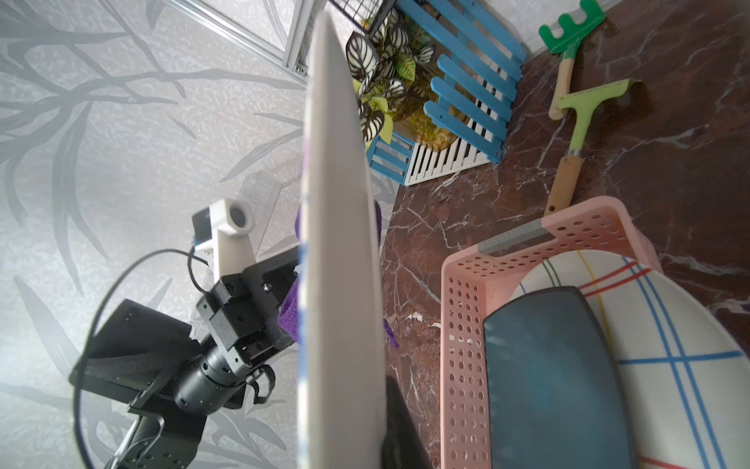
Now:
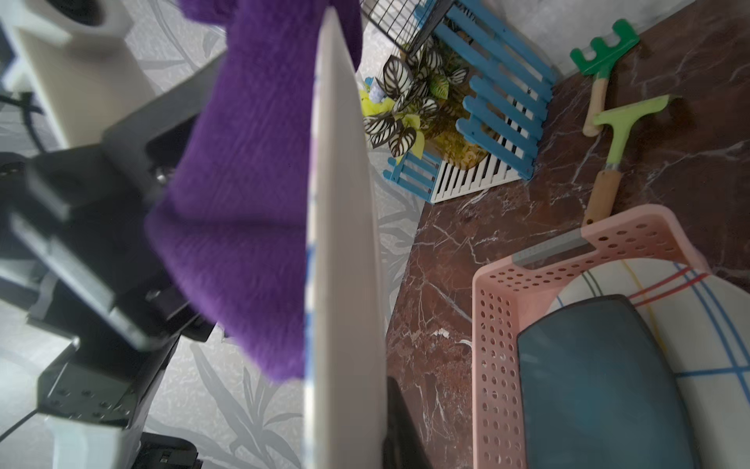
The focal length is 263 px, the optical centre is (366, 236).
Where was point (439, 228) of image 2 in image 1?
[413, 212]
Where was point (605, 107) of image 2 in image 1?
[570, 89]
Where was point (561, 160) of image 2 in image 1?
[528, 144]
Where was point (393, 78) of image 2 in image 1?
[358, 57]
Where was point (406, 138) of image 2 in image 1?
[374, 122]
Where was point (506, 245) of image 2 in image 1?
[475, 229]
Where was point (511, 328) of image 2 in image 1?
[478, 312]
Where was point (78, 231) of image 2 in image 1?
moved
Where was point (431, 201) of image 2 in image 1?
[405, 183]
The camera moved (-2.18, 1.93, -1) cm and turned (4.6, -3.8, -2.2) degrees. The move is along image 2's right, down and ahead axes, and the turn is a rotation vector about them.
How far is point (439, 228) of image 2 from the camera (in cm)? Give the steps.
In image 1: (413, 212)
Lens distortion: small
Without the rotation = (413, 212) rotated by (-4.6, 3.8, 2.2) degrees = (432, 235)
Disparity in x = 432 − 439 = -7 px, too small to triangulate
Depth by eye ≈ 66.0 cm
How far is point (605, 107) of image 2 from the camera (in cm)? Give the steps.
In image 1: (570, 89)
Lens distortion: small, but non-square pixels can throw off triangulation
Depth by eye ≈ 38.5 cm
